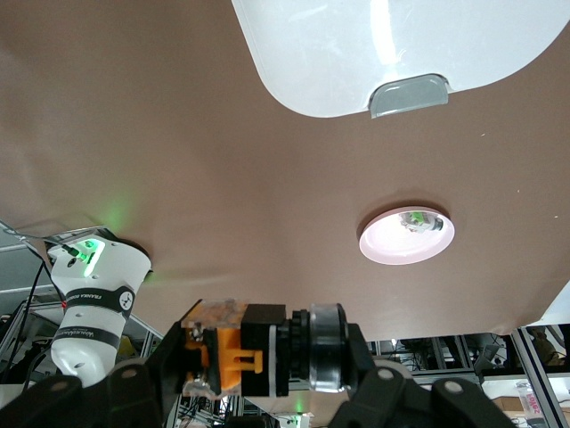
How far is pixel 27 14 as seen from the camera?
1.274 ft

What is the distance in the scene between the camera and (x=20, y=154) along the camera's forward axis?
0.550 metres

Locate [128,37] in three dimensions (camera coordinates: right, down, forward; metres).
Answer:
(-0.189, -0.213, 0.405)

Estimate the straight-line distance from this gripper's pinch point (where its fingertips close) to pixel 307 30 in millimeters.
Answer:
221

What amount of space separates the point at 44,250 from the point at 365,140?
0.732 metres

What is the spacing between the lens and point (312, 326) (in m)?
0.135

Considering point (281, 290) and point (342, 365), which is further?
point (281, 290)

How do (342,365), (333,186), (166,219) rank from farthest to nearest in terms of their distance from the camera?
(166,219), (333,186), (342,365)

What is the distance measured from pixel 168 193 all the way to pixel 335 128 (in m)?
0.317

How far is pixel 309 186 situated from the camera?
0.600m

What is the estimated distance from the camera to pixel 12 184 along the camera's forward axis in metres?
0.604

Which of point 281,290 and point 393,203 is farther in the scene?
point 281,290

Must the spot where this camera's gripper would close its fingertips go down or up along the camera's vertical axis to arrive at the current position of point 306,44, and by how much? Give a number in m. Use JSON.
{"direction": "up", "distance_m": 0.194}

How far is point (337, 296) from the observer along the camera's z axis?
0.926 metres

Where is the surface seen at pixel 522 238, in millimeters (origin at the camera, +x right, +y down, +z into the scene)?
(488, 43, 712)

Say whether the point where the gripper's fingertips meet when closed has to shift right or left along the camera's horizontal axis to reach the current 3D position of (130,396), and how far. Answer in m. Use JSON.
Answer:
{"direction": "left", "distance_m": 0.035}

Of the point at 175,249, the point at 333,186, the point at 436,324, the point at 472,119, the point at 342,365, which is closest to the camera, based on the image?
the point at 342,365

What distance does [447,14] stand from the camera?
24.3 cm

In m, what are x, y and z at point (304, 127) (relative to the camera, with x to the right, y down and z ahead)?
(0.024, -0.131, 0.503)

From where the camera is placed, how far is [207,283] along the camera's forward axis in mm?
879

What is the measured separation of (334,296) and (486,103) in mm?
605

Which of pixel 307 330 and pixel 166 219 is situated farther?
pixel 166 219

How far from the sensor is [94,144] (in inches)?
20.91

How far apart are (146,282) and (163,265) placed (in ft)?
0.361

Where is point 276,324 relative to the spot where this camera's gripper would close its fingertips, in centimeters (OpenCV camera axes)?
(0.6, -2.2, -3.4)

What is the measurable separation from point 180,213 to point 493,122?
1.786ft

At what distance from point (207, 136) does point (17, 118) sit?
0.273 m
